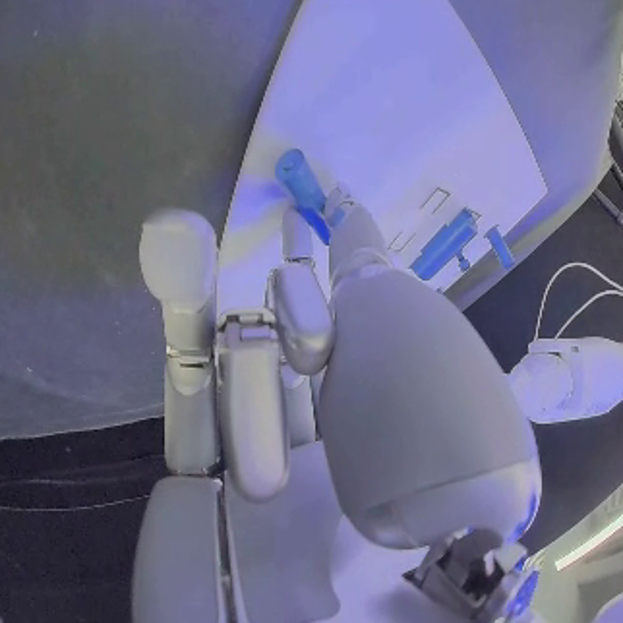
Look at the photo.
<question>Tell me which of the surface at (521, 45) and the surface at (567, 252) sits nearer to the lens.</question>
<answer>The surface at (521, 45)</answer>
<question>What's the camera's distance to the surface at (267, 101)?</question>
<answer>About 85 mm</answer>
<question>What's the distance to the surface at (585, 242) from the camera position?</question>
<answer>About 438 mm</answer>
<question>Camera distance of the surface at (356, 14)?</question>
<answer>About 66 mm</answer>
